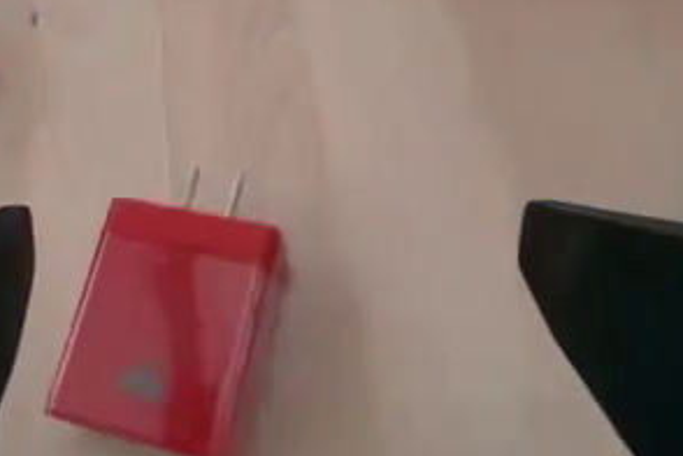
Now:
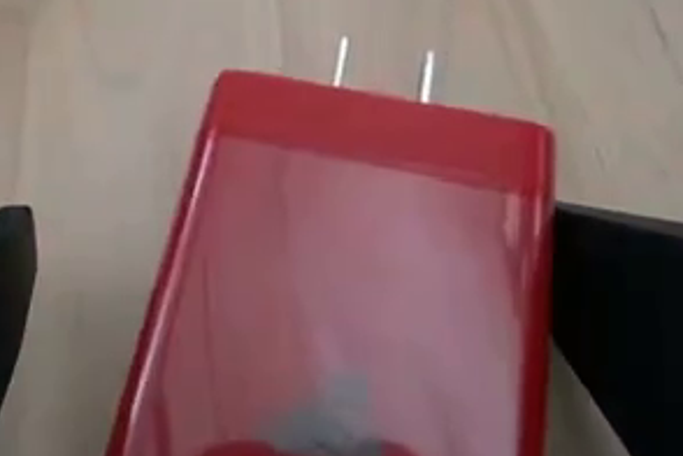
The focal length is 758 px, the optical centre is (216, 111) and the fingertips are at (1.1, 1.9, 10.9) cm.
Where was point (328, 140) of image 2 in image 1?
[167, 239]
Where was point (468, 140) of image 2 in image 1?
[238, 238]
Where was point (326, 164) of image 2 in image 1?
[164, 252]
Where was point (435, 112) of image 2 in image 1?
[224, 222]
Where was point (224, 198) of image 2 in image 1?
[109, 271]
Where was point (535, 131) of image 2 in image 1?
[266, 230]
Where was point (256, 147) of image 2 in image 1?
[129, 244]
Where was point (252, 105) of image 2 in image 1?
[129, 220]
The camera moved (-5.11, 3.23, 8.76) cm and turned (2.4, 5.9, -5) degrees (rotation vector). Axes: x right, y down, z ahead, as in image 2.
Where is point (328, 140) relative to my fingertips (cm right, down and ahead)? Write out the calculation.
Same point in image 1: (167, 239)
Lens distortion: small
Without the rotation = (167, 239) rotated by (-2.4, -5.9, 5) degrees = (75, 265)
Disparity in x = 75 - 328 = -253 px
Pixels from centre = 75 - 216 = -141 px
Depth = (focal length * move right - pixels from centre * move ahead) / disparity = (758 * (-5.11) - (-141) * 8.76) / (-253) = (-3873.38 - (-1235.16)) / (-253) = -2638.22 / (-253) = 10.4 cm
Right of the camera = (x - centre x) * depth / focal length = (328 - 216) * 10.4 / 758 = 1.5 cm
Down from the camera = (y - centre y) * depth / focal length = (140 - 111) * 10.4 / 758 = 0.4 cm
From the fingertips = (right, down, depth) - fingertips = (1.5, 0.4, 10.4) - (1.1, 1.9, 10.9) = (0.4, -1.5, -0.5) cm
Between the fingers? maybe
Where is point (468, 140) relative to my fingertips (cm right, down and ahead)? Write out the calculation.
Same point in image 1: (238, 238)
Lens distortion: small
Without the rotation = (238, 238) rotated by (-2.4, -5.9, 5) degrees = (147, 269)
Disparity in x = 147 - 468 = -321 px
Pixels from centre = 147 - 216 = -69 px
Depth = (focal length * move right - pixels from centre * move ahead) / disparity = (758 * (-5.11) - (-69) * 8.76) / (-321) = (-3873.38 - (-604.44)) / (-321) = -3268.94 / (-321) = 10.2 cm
Right of the camera = (x - centre x) * depth / focal length = (468 - 216) * 10.2 / 758 = 3.4 cm
Down from the camera = (y - centre y) * depth / focal length = (140 - 111) * 10.2 / 758 = 0.4 cm
From the fingertips = (right, down, depth) - fingertips = (3.4, 0.4, 10.2) - (1.1, 1.9, 10.9) = (2.3, -1.5, -0.7) cm
Between the fingers? maybe
